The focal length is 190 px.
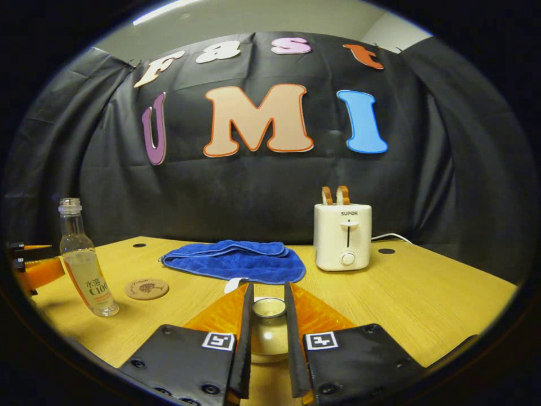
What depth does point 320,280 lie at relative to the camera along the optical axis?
0.351 metres

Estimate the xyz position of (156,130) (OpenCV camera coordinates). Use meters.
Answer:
(-0.444, -0.323, 0.552)

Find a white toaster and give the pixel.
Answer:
(342, 237)

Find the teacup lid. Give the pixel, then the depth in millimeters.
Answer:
(269, 308), 108 millimeters

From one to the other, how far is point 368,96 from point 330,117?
0.230 metres

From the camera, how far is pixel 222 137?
56.8cm

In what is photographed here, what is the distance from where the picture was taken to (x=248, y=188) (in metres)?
0.606

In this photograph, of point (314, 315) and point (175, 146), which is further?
point (175, 146)

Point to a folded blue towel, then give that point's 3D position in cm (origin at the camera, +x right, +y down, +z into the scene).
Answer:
[234, 260], at (-9.2, 16.7, 43.5)

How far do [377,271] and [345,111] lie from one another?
0.611 meters

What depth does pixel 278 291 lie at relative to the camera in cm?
30.9

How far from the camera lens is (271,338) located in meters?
0.084

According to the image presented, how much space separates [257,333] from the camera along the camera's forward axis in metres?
0.088

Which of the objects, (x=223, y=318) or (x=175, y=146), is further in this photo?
(x=175, y=146)

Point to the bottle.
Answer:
(85, 265)

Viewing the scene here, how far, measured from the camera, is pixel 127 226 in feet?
1.858

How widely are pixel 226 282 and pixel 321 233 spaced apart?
0.246 metres

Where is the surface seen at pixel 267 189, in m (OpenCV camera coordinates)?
(-0.008, -0.052, 0.604)

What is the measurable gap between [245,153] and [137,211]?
0.510 meters

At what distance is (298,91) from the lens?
21.78 inches

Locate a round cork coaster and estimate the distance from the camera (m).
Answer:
[147,288], 0.246 m
